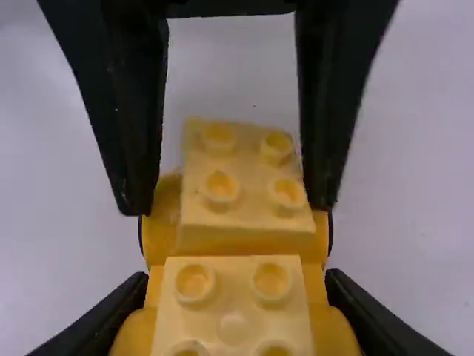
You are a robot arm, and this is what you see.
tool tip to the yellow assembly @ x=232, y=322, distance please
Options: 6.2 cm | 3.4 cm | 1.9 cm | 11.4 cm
3.4 cm
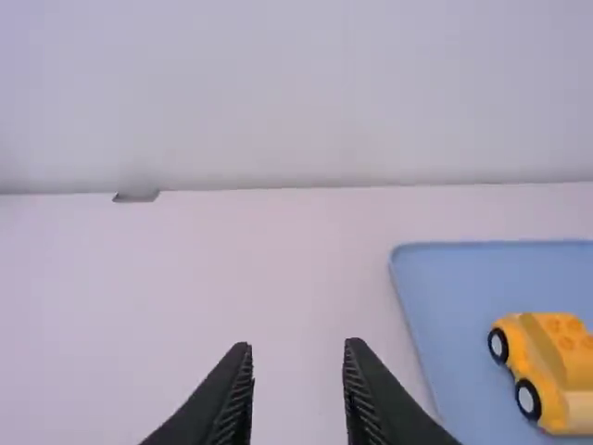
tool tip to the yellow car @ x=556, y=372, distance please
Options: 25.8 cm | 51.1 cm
25.8 cm
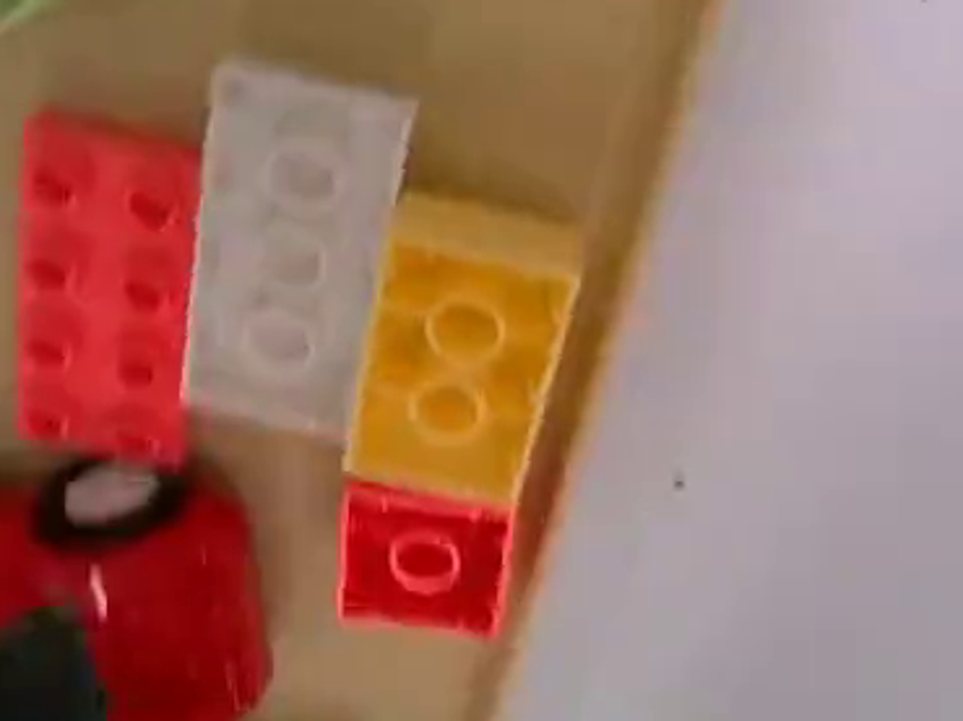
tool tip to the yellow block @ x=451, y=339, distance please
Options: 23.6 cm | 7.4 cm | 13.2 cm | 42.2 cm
7.4 cm
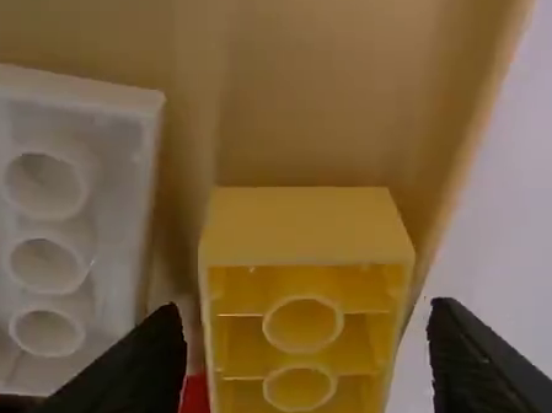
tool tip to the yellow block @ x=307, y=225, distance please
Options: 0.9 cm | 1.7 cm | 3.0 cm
3.0 cm
